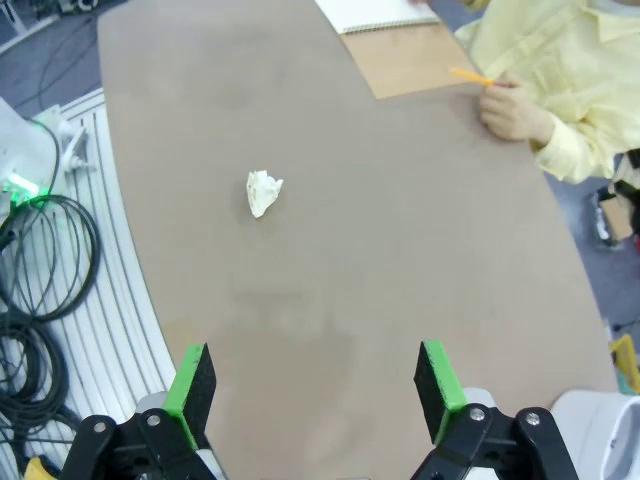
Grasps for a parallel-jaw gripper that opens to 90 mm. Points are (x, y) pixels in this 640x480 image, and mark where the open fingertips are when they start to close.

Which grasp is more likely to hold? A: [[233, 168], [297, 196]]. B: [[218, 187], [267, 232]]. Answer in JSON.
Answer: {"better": "A", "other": "slips"}

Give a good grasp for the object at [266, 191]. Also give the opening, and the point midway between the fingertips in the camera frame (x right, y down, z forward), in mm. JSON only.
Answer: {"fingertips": [[250, 164], [284, 207]], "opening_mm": 71, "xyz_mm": [-65, -79, 436]}

